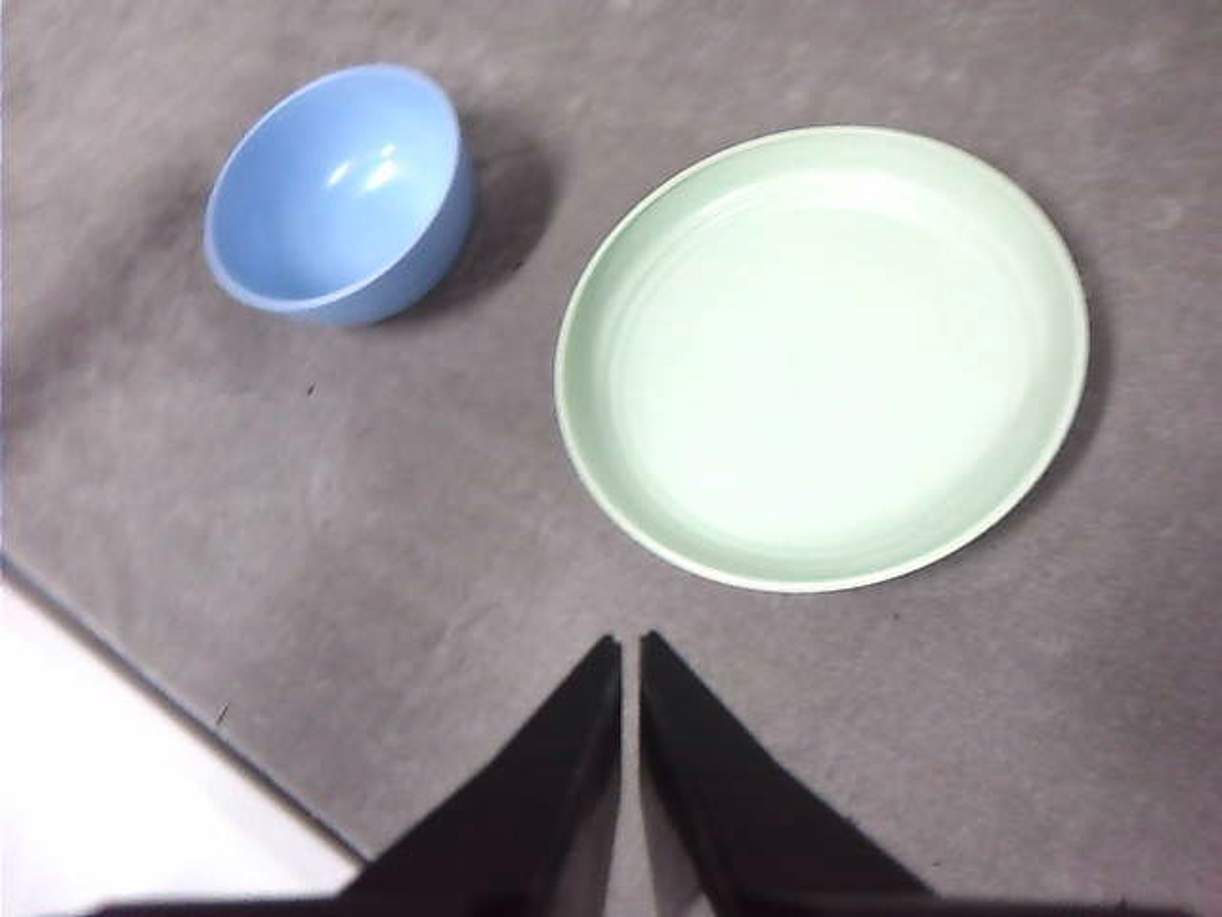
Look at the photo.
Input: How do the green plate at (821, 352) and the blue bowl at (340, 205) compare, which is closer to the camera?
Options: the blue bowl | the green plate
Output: the green plate
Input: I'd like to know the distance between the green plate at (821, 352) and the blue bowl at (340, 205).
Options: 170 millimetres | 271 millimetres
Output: 271 millimetres
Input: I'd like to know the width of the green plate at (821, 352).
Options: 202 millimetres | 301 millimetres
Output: 202 millimetres
